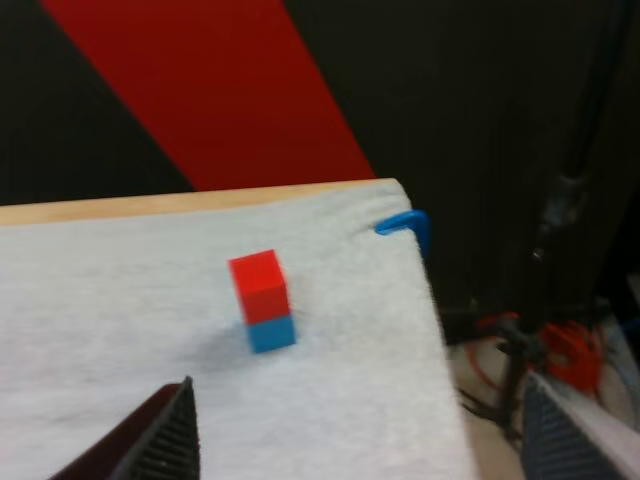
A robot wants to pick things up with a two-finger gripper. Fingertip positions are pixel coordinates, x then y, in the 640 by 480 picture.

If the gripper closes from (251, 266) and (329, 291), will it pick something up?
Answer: No

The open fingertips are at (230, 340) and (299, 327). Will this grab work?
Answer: No

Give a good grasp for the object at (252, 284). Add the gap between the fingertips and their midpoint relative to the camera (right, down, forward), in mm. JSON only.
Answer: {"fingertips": [[224, 306], [296, 287]], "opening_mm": 60, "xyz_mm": [-54, 39, 493]}

